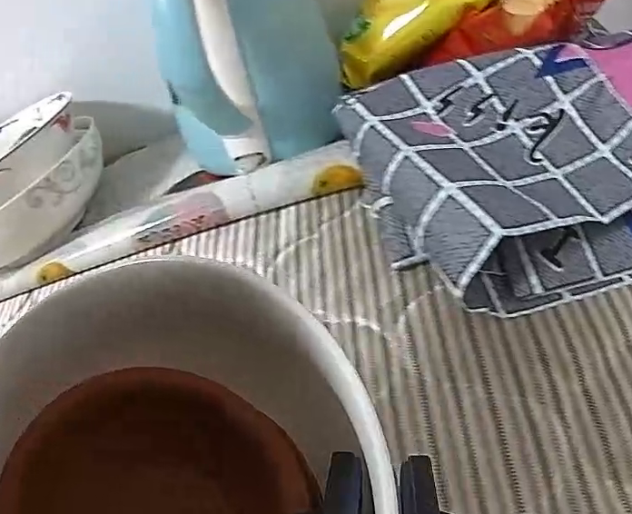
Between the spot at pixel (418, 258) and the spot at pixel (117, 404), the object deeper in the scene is the spot at pixel (418, 258).
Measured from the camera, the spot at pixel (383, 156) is 318 mm away.
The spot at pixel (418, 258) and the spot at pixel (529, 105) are 122 mm apart.
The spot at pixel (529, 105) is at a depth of 326 mm.
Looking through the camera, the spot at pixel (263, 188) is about 394 mm away.
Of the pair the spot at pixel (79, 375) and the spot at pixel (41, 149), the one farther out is the spot at pixel (41, 149).
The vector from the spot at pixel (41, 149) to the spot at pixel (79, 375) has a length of 350 mm.
